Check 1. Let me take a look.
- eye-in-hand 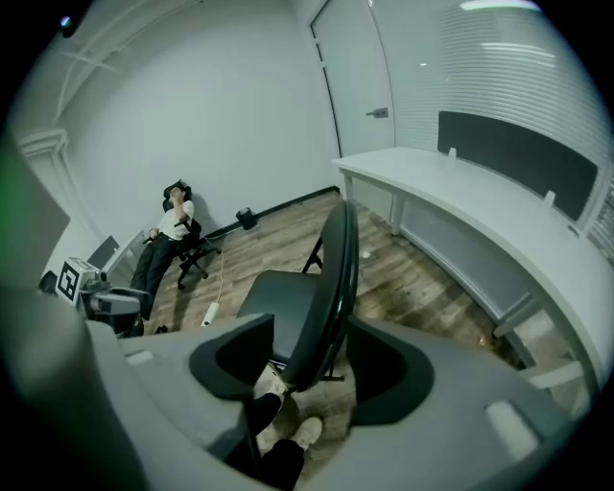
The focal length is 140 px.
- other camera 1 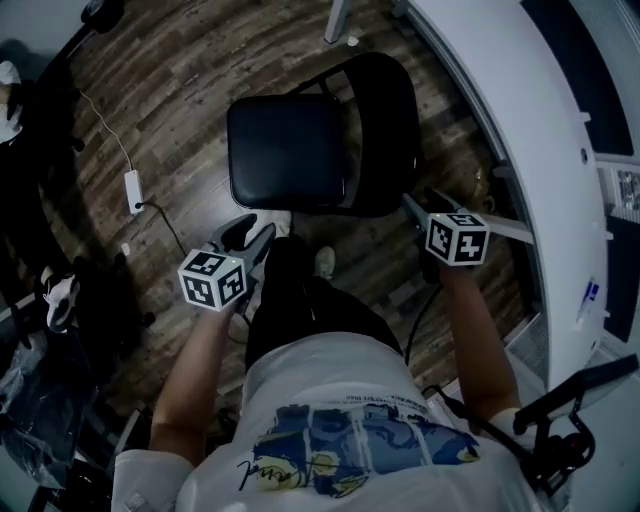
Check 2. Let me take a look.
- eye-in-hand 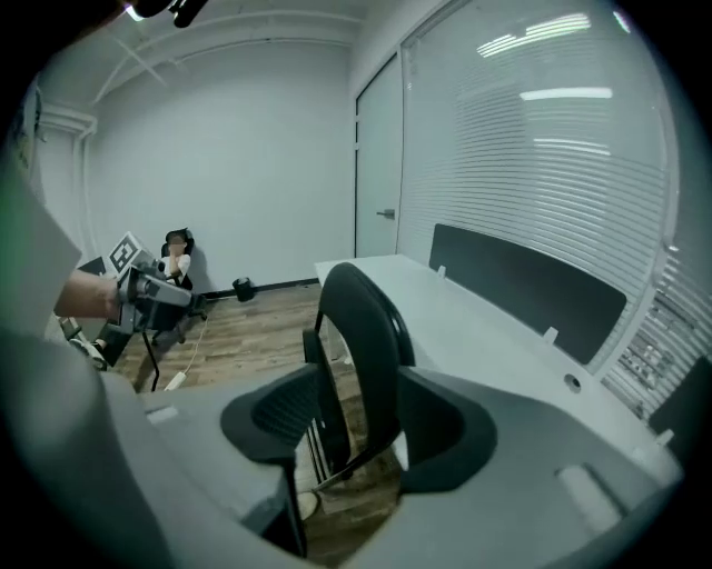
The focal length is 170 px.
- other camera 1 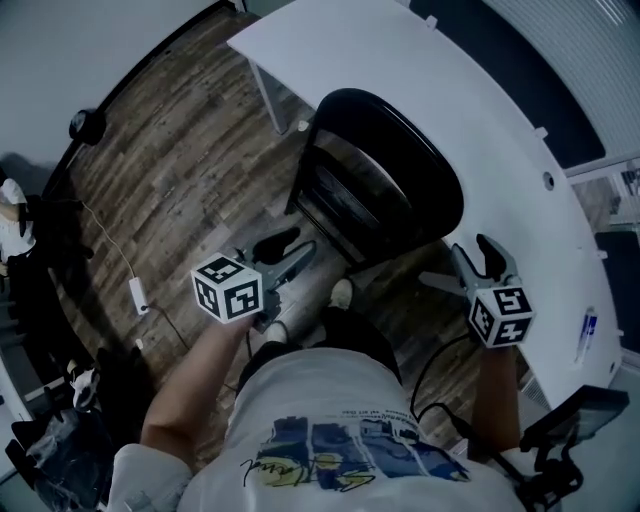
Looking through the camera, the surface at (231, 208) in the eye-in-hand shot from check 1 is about 1.90 m away.
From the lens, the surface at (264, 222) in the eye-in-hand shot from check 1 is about 1.99 m away.
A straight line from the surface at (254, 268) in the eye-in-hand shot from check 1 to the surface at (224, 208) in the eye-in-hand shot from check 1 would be 1.13 m long.
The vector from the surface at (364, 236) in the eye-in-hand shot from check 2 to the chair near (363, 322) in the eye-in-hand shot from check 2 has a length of 1.62 m.
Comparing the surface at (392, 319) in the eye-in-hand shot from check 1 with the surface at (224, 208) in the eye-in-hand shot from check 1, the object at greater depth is the surface at (224, 208) in the eye-in-hand shot from check 1.
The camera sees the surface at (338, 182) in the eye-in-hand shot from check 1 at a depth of 2.03 m.
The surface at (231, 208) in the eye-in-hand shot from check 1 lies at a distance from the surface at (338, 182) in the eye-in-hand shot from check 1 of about 1.59 m.
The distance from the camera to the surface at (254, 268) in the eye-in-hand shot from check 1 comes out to 1.35 m.
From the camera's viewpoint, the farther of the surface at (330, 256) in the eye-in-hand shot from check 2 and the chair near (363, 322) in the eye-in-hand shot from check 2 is the surface at (330, 256) in the eye-in-hand shot from check 2.
